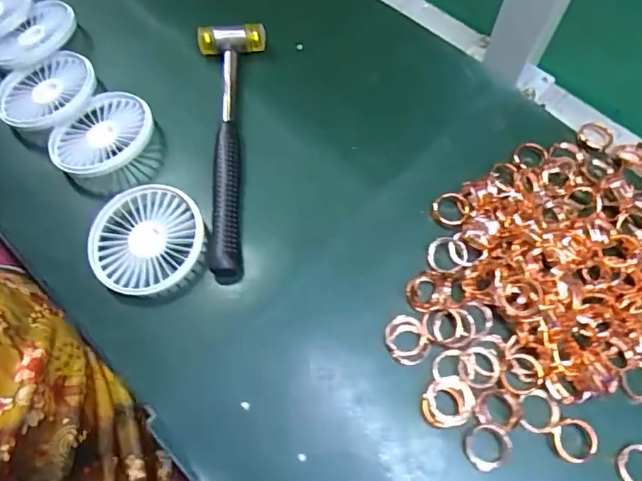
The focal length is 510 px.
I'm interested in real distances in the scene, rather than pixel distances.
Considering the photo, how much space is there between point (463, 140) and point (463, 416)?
0.750ft

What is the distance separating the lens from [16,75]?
452 mm

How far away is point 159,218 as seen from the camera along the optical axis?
39.6 cm

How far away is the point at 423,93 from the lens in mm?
454

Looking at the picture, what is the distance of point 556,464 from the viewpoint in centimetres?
33.8

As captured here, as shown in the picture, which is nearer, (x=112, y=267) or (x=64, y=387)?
(x=64, y=387)

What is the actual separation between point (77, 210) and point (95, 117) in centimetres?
8.6

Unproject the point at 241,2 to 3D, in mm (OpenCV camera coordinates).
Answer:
(-87, -261, 558)

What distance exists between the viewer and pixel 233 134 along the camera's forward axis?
42.3cm

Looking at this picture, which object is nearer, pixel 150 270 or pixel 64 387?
pixel 64 387

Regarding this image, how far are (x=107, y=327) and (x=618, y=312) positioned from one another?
0.369 meters

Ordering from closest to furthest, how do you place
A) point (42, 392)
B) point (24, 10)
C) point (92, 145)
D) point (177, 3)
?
point (42, 392), point (92, 145), point (24, 10), point (177, 3)

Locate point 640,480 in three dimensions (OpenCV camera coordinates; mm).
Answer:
(206, 155, 328)

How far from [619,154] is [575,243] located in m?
0.110

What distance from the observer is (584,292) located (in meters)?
0.360

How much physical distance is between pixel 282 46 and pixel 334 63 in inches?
2.07

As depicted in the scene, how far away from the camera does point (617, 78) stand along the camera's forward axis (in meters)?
0.517

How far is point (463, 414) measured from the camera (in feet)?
1.098

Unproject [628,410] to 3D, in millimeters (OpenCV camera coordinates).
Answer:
(212, 117, 351)

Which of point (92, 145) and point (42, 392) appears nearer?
point (42, 392)

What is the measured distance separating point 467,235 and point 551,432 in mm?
147

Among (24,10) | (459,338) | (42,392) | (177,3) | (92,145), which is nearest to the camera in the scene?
(42,392)

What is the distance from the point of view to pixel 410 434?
355mm
